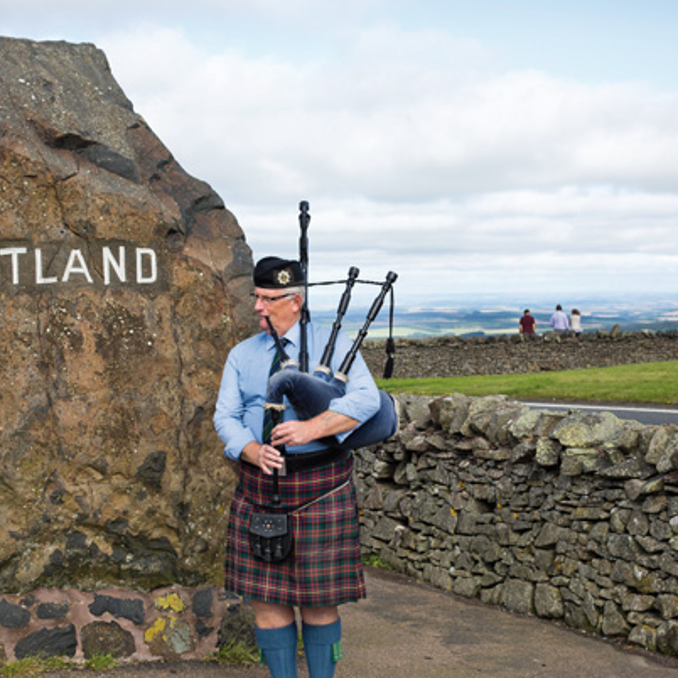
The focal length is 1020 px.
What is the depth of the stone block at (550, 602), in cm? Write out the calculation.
Edge pixels: (548, 583), (548, 618)
Physical size ≈ 28.7 cm
Size in the image = 618 − 583 = 35 px
Distance = focal length × physical size ÷ size in the image = 1020 × 28.7 ÷ 35 = 836.4 cm
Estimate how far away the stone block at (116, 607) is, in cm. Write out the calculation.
Edge pixels: (89, 604), (144, 616)
Physical size ≈ 35.4 cm
Size in the image = √((144 − 89)² + (616 − 604)²) = 56 px
Distance = focal length × physical size ÷ size in the image = 1020 × 35.4 ÷ 56 = 644.8 cm
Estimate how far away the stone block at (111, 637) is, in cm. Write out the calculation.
Edge pixels: (80, 640), (134, 640)
Physical size ≈ 33.4 cm
Size in the image = 134 − 80 = 54 px
Distance = focal length × physical size ÷ size in the image = 1020 × 33.4 ÷ 54 = 630.9 cm
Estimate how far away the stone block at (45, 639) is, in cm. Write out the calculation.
Edge pixels: (15, 646), (77, 642)
Physical size ≈ 37.9 cm
Size in the image = √((77 − 15)² + (646 − 642)²) = 62 px
Distance = focal length × physical size ÷ size in the image = 1020 × 37.9 ÷ 62 = 623.5 cm
